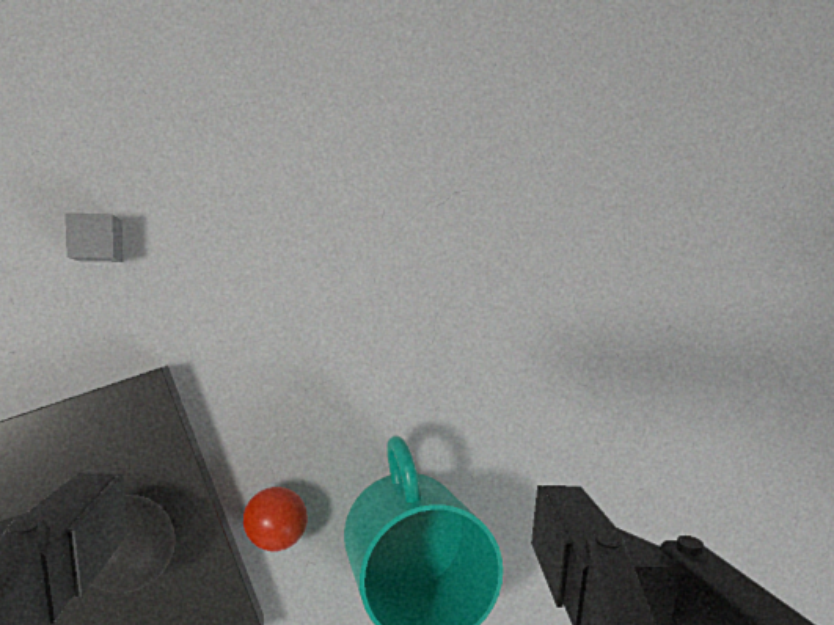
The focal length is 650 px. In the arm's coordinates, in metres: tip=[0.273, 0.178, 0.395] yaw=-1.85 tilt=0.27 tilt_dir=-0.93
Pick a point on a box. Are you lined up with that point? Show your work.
Box: at (153, 467)
Spot straight below the gripper: (290, 381)
Gap right in the picture ≈ -0.087 m
Gap up in the picture ≈ -0.053 m
Picture right, in the arm's axes = (cos(yaw), sin(yaw)) = (cos(-1.85), sin(-1.85)) = (-0.276, -0.961)
Picture up, in the arm's axes = (-sin(yaw), cos(yaw)) = (0.961, -0.276)
Move = gap right × picture right + gap up × picture up = -0.087 × (-0.276, -0.961) + (-0.053) × (0.961, -0.276) = (-0.027, 0.098) m
Target = tip + move = (0.273, 0.178) + (-0.027, 0.098) = (0.246, 0.276) m
Length of the move = √((-0.027)² + 0.098²) = 0.102 m
Lined up (within 0.02 m)? 0.102 ≥ 0.02, so no
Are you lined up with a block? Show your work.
Block: at (93, 237)
Spot straight below the gripper: (290, 381)
Gap right in the picture ≈ -0.121 m
Gap up in the picture ≈ 0.089 m
Picture right, in the arm's axes = (cos(yaw), sin(yaw)) = (cos(-1.85), sin(-1.85)) = (-0.276, -0.961)
Picture up, in the arm's axes = (-sin(yaw), cos(yaw)) = (0.961, -0.276)
Move = gap right × picture right + gap up × picture up = -0.121 × (-0.276, -0.961) + 0.089 × (0.961, -0.276) = (0.119, 0.092) m
Target = tip + move = (0.273, 0.178) + (0.119, 0.092) = (0.392, 0.270) m
Length of the move = √(0.119² + 0.092²) = 0.150 m
Lined up (within 0.02 m)? 0.150 ≥ 0.02, so no
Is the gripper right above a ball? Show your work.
Ball: at (275, 519)
Spot straight below the gripper: (290, 381)
Gap right in the picture ≈ -0.010 m
Gap up in the picture ≈ -0.085 m
Picture right, in the arm's axes = (cos(yaw), sin(yaw)) = (cos(-1.85), sin(-1.85)) = (-0.276, -0.961)
Picture up, in the arm's axes = (-sin(yaw), cos(yaw)) = (0.961, -0.276)
Move = gap right × picture right + gap up × picture up = -0.010 × (-0.276, -0.961) + (-0.085) × (0.961, -0.276) = (-0.079, 0.033) m
Target = tip + move = (0.273, 0.178) + (-0.079, 0.033) = (0.194, 0.211) m
Length of the move = √((-0.079)² + 0.033²) = 0.086 m
Lined up (within 0.02 m)? 0.086 ≥ 0.02, so no
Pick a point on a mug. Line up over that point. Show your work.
Mug: at (420, 556)
Spot straight below the gripper: (290, 381)
Gap right in the picture ≈ 0.095 m
Gap up in the picture ≈ -0.128 m
Picture right, in the arm's axes = (cos(yaw), sin(yaw)) = (cos(-1.85), sin(-1.85)) = (-0.276, -0.961)
Picture up, in the arm's axes = (-sin(yaw), cos(yaw)) = (0.961, -0.276)
Move = gap right × picture right + gap up × picture up = 0.095 × (-0.276, -0.961) + (-0.128) × (0.961, -0.276) = (-0.149, -0.056) m
Target = tip + move = (0.273, 0.178) + (-0.149, -0.056) = (0.124, 0.122) m
Length of the move = √((-0.149)² + (-0.056)²) = 0.159 m
Lined up already (within 0.02 m)? 0.159 ≥ 0.02, so no
